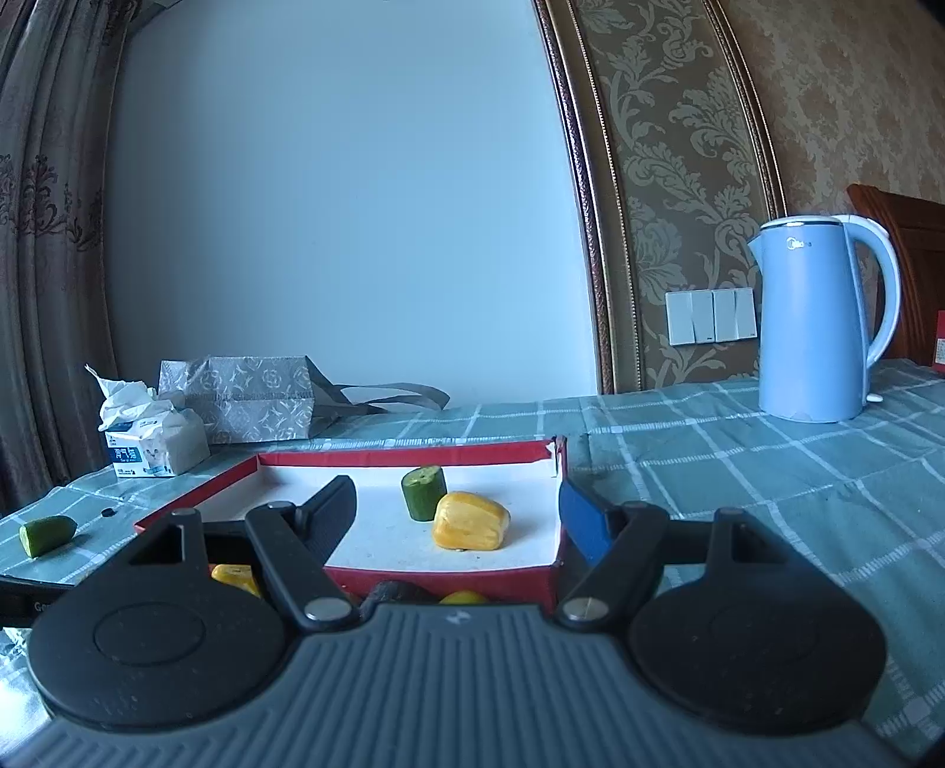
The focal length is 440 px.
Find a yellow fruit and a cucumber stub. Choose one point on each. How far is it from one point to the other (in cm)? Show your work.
Yellow fruit: at (467, 521), depth ~ 27.4 cm
Cucumber stub: at (424, 486), depth ~ 31.8 cm
Offset across the image ~ 3.3 cm
Depth offset = 31.8 - 27.4 = 4.4 cm
Straight-line distance = sqrt(offset across the image**2 + depth offset**2) = sqrt(3.3**2 + 4.4**2) = 5.5 cm
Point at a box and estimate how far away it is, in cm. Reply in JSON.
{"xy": [385, 545], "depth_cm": 29.2}
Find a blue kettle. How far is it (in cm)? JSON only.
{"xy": [818, 353], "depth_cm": 36.0}
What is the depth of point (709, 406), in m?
0.483
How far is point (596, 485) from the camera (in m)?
0.346
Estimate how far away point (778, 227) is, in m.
0.382
